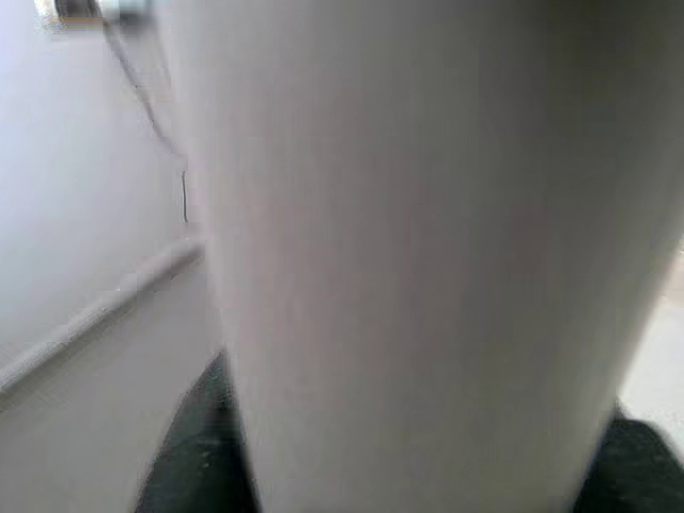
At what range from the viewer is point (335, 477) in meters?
0.06

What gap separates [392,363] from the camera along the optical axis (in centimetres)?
5.5

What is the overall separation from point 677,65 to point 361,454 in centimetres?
6.2

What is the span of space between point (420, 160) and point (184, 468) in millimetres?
55

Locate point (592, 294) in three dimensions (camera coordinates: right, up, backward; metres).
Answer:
(0.032, -0.006, -0.053)

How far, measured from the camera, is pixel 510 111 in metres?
0.04

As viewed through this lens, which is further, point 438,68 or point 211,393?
point 211,393

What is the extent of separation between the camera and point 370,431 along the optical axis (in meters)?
0.06

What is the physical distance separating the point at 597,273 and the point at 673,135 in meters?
0.02

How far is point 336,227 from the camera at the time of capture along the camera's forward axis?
51 millimetres

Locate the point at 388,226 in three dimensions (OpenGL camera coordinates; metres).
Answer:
(0.006, 0.003, -0.050)

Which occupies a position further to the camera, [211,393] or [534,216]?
[211,393]

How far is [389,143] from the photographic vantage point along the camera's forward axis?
47 millimetres

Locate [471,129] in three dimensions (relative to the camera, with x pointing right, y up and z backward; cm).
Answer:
(1.4, 1.3, -4.5)

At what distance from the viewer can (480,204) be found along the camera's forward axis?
4.8 cm

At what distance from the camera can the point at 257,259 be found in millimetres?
56

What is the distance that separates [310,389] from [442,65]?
0.04 meters

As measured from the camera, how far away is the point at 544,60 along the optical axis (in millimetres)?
43
